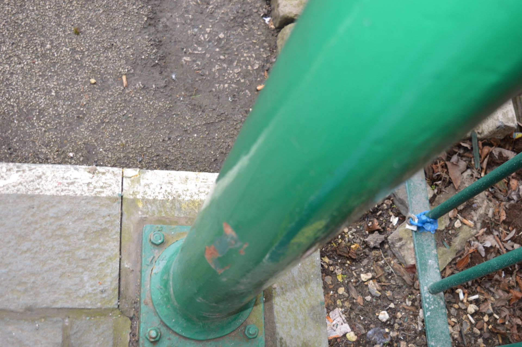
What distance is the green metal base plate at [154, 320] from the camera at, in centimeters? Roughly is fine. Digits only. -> 114
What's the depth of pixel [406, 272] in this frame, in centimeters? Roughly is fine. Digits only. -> 150
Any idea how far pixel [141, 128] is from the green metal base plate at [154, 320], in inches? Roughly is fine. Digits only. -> 22
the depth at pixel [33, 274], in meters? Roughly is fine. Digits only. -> 1.12
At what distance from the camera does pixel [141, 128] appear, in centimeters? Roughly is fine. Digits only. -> 153
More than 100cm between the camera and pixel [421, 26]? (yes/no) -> no
